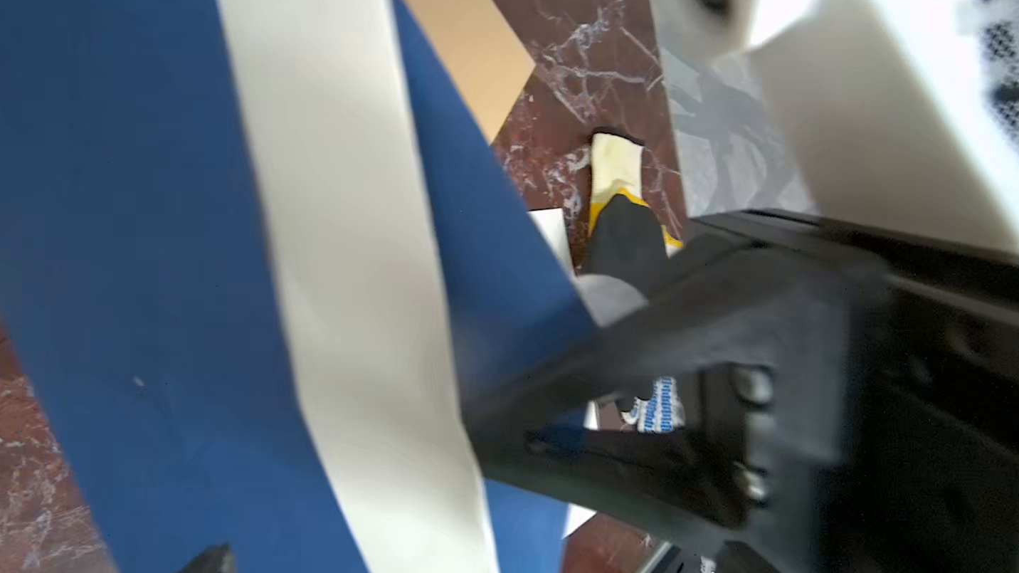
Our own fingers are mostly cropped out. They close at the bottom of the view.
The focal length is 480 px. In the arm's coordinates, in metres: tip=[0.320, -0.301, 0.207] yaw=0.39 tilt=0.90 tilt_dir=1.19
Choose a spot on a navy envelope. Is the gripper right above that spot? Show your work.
Navy envelope: at (57, 72)
Where the gripper would land: (403, 534)
Gap right in the picture ≈ -0.071 m
Gap up in the picture ≈ 0.098 m
Picture right, in the arm's axes = (cos(yaw), sin(yaw)) = (cos(0.39), sin(0.39)) = (0.925, 0.380)
Picture up, in the arm's axes = (-sin(yaw), cos(yaw)) = (-0.380, 0.925)
Move = gap right × picture right + gap up × picture up = -0.071 × (0.925, 0.380) + 0.098 × (-0.380, 0.925) = (-0.103, 0.064) m
Target = tip + move = (0.320, -0.301) + (-0.103, 0.064) = (0.217, -0.237) m
Length of the move = √((-0.103)² + 0.064²) = 0.121 m
Lined up (within 0.02 m)? 0.121 ≥ 0.02, so no
